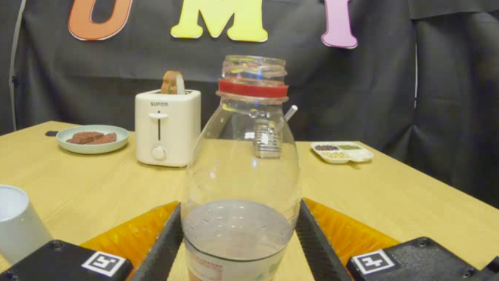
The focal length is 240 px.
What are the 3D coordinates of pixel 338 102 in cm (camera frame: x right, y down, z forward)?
(33.4, -15.3, 85.2)

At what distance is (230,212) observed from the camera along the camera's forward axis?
0.348 feet

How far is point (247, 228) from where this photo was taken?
0.350 ft

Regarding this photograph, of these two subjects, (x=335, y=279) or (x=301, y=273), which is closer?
(x=335, y=279)

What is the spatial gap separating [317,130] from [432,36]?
74.3 cm

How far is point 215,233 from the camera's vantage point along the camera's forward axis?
0.354ft

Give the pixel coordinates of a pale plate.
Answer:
(92, 140)

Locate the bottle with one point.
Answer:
[241,182]

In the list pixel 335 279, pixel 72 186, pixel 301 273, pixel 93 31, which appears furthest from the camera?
pixel 93 31

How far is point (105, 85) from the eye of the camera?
736 millimetres

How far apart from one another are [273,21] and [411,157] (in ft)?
2.981

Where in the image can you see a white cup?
[7, 223]

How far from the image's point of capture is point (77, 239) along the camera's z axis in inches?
8.38

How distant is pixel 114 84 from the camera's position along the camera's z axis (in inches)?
29.11

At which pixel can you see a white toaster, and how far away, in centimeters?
(166, 126), 43.1 centimeters

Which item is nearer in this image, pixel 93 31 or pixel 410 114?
pixel 93 31

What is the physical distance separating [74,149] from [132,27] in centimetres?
55.6

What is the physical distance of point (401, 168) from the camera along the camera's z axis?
50.2 cm

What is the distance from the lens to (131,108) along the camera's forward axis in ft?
2.515

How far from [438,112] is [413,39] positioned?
1.310 feet

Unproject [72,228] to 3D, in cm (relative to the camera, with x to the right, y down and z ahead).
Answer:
(-22.1, 14.0, 22.8)
